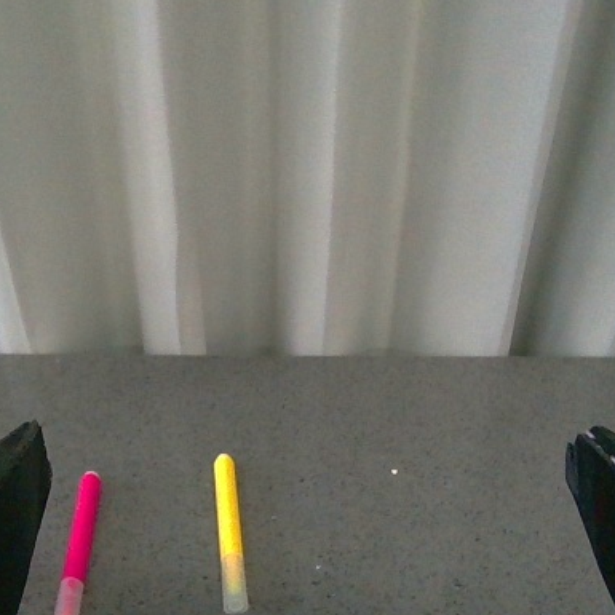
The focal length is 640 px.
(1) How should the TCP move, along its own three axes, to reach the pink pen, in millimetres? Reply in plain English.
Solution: I'd say 123 mm left, 291 mm down and 218 mm forward.
